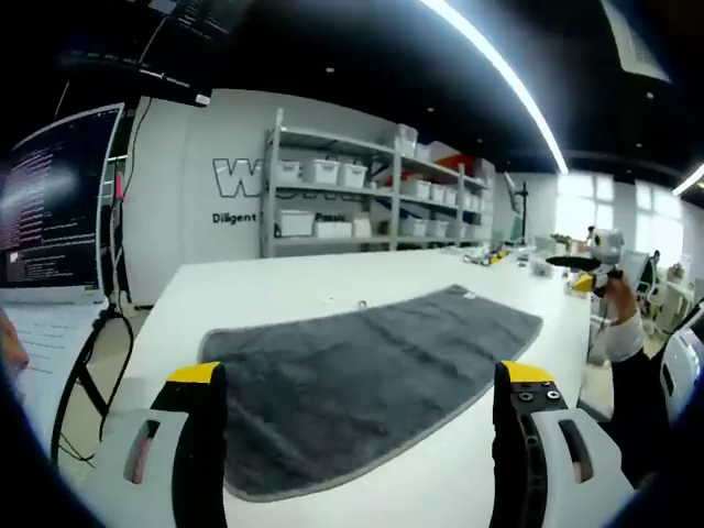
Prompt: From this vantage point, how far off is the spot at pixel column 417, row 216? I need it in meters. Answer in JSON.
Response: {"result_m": 4.00}

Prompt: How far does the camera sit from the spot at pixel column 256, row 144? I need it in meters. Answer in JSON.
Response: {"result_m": 2.36}

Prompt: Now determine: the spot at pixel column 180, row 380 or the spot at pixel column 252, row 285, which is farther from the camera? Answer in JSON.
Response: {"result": "spot at pixel column 252, row 285"}

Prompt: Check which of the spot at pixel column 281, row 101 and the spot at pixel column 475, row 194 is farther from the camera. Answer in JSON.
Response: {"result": "spot at pixel column 475, row 194"}

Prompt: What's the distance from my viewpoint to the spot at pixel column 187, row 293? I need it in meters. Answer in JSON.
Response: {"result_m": 0.55}

